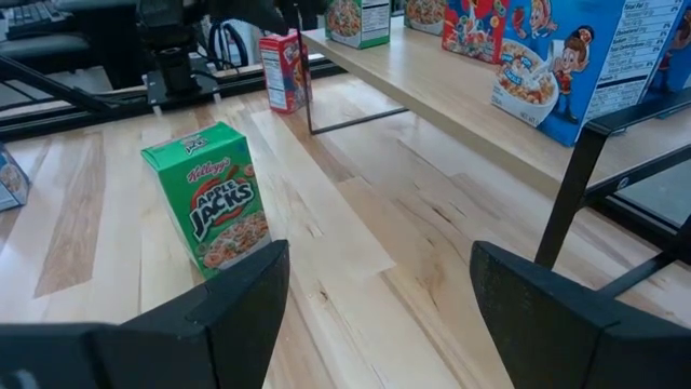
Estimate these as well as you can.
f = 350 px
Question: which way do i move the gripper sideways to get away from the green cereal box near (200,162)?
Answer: right

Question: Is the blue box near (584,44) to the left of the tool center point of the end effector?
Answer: no

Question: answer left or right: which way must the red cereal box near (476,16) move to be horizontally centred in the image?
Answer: left

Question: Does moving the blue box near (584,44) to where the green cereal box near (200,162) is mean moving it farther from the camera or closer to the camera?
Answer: farther

